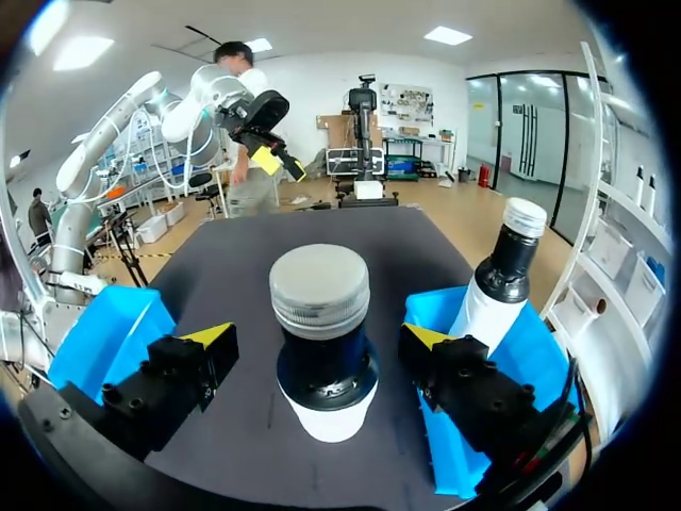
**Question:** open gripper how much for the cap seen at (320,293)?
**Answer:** 4cm

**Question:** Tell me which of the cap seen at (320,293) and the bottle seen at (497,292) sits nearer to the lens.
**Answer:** The cap

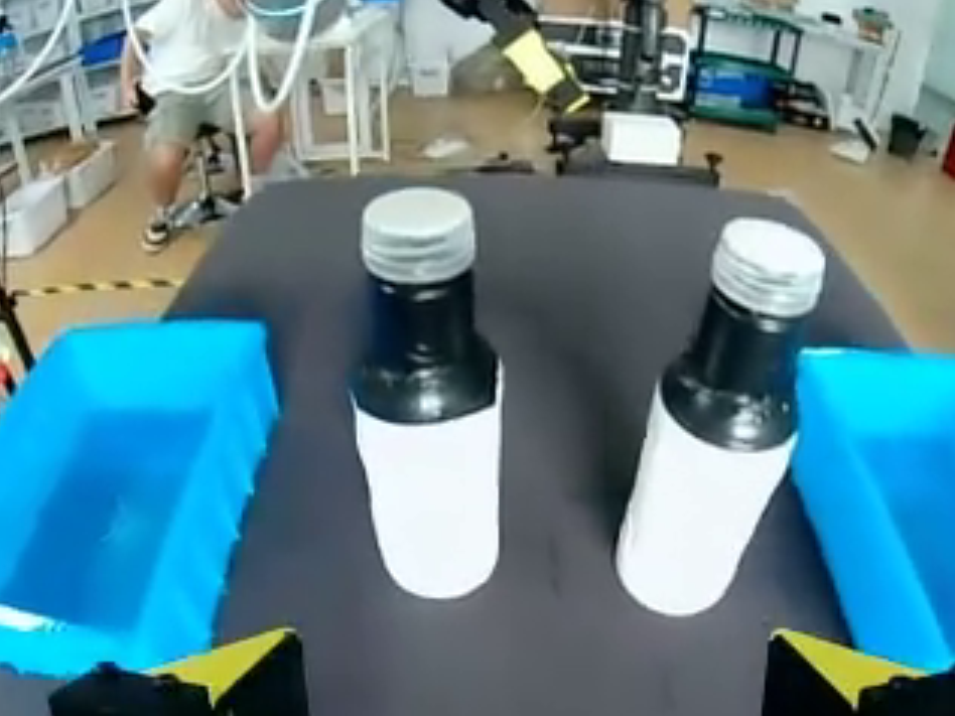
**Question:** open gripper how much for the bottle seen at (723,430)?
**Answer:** 6cm

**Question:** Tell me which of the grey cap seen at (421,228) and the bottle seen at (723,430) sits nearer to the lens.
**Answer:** The grey cap

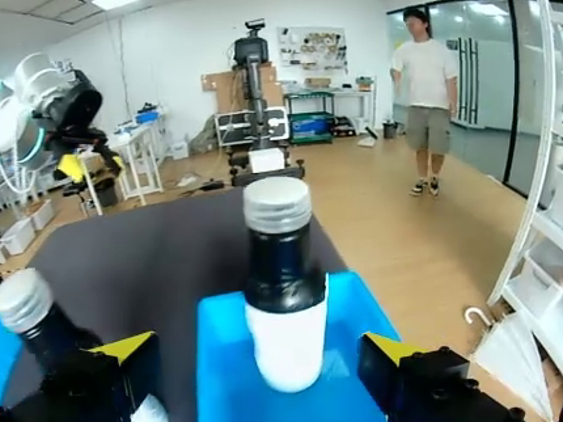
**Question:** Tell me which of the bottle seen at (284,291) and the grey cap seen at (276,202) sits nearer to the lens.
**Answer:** The grey cap

